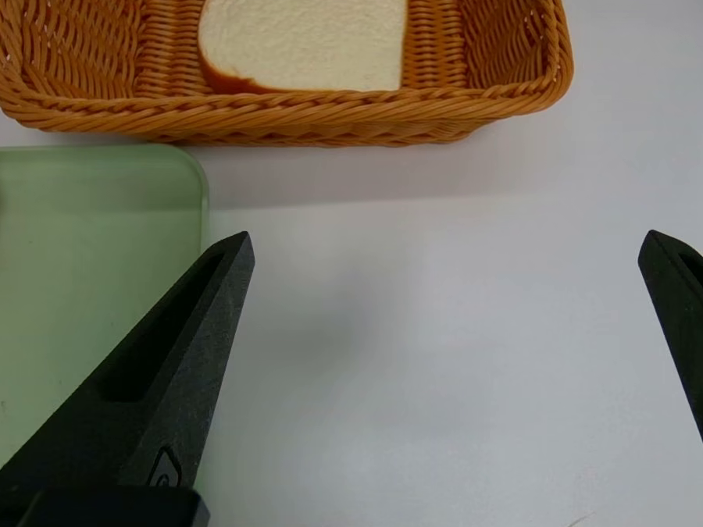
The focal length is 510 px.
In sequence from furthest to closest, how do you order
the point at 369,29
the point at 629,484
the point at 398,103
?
the point at 369,29, the point at 629,484, the point at 398,103

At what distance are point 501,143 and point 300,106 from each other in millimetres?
161

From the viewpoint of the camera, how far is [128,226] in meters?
0.33

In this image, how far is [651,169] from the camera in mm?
343

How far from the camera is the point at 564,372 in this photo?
29.7cm

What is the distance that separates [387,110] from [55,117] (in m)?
0.16

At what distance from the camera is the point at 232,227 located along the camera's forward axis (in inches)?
12.89

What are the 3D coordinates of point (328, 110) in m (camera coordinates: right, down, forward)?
(-0.011, -0.076, 0.254)

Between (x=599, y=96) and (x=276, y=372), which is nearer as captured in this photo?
(x=276, y=372)

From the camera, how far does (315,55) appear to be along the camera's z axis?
32.3cm

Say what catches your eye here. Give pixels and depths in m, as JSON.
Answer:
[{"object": "bread", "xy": [306, 36], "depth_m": 0.328}, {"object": "basket", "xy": [272, 110], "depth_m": 0.254}]

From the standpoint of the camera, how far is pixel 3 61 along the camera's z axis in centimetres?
26.2

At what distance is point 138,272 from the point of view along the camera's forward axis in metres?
0.32

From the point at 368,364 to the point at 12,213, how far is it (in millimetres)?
236

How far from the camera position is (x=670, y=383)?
294 millimetres

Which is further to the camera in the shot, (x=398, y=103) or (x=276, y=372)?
(x=276, y=372)

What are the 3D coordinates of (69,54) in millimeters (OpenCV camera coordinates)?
(-158, -118, 302)

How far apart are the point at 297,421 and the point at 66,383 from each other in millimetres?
130
